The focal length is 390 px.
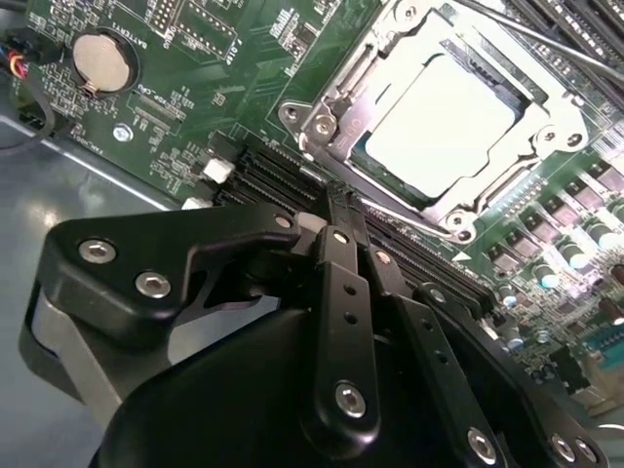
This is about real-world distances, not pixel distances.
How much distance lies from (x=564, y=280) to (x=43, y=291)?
207 millimetres

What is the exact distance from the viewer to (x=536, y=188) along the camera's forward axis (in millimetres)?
159

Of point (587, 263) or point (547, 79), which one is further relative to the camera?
point (587, 263)

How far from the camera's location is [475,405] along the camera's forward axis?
0.074m

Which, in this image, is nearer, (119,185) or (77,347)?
(77,347)

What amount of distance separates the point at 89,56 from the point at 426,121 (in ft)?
0.402

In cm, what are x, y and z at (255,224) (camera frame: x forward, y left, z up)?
(10.3, 1.4, 0.2)

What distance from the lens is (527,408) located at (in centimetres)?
8.4

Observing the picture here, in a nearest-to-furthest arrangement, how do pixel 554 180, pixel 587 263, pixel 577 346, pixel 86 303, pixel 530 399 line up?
pixel 86 303 → pixel 530 399 → pixel 554 180 → pixel 587 263 → pixel 577 346

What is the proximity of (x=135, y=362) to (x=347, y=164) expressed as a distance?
110 mm

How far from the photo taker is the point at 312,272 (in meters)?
0.102

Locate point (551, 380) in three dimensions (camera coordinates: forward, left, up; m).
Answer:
(0.216, -0.136, -0.084)

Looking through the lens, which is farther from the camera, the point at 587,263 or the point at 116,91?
the point at 587,263

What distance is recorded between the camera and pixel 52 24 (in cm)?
13.6

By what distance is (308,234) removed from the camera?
12.2 centimetres

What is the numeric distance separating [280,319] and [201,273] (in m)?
0.024

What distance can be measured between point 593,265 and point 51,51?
0.795ft

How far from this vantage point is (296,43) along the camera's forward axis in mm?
135

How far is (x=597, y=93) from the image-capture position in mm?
137

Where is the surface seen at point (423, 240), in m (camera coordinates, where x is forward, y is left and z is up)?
(0.177, -0.052, -0.004)

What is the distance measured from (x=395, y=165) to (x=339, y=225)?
0.038m

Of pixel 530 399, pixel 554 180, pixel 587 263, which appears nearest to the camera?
pixel 530 399

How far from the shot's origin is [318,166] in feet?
0.525
